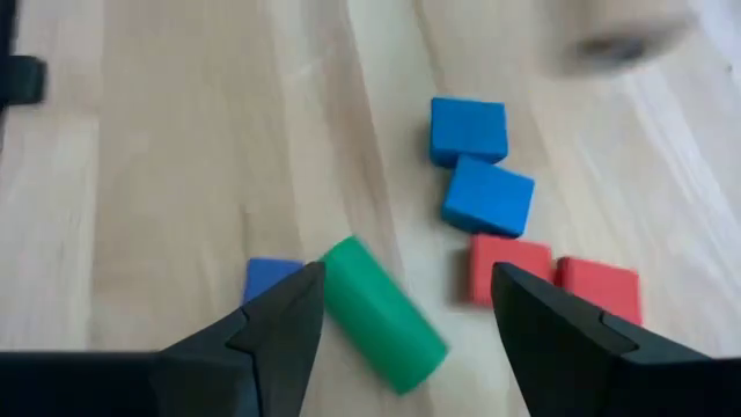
<question>Give me the longest visible dimension of the green cylinder at pixel (382, 313). I need it in millimetres.</question>
<answer>It's about 62 mm long.</answer>
<question>How wide does the green cylinder at pixel (382, 313) measure, in millimetres?</question>
<answer>My estimate is 29 mm.</answer>
<question>depth of the green cylinder at pixel (382, 313)
I need it in millimetres.</question>
<answer>The camera is 148 mm from the green cylinder at pixel (382, 313).</answer>
